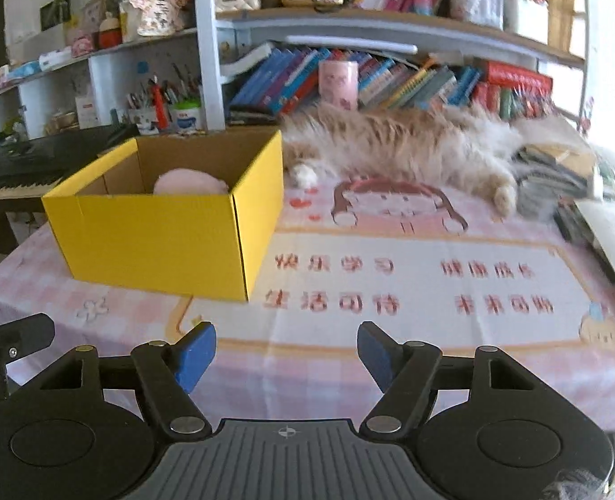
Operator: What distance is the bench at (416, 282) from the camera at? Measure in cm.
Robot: In this image, the depth of the bench at (416, 282) is roughly 35.2 cm.
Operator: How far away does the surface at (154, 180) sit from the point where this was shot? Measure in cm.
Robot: The distance between the lens and the surface at (154, 180) is 48.4 cm.
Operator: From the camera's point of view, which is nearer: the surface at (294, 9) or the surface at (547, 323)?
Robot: Of the surface at (294, 9) and the surface at (547, 323), the camera is closer to the surface at (547, 323).
